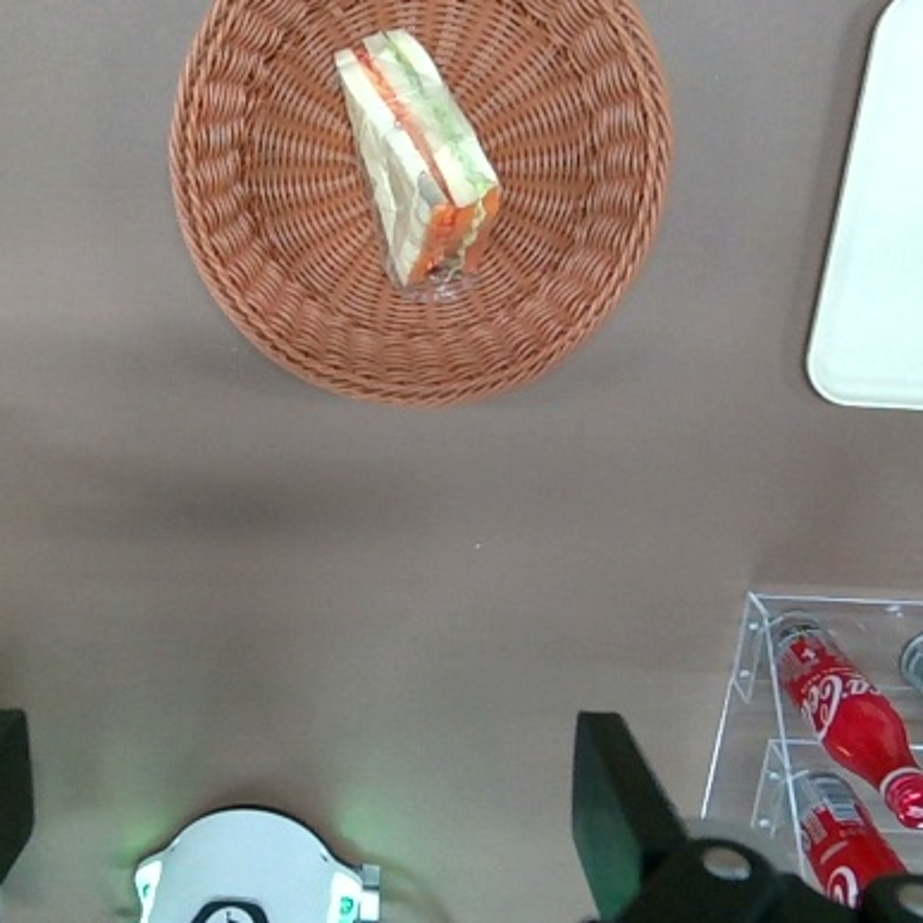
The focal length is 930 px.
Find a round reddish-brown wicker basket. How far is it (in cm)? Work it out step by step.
Pixel: (256, 203)
Opposite edges: (170, 145), (671, 145)
Apparent span = 671 - 170 = 501 px
Actual span ≈ 29.1 cm
Distance from the camera = focal length · actual span / apparent span = 930 · 29.1 / 501 = 54.0 cm
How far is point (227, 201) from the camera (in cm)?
57.8
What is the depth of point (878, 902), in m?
0.096
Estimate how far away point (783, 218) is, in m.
0.598
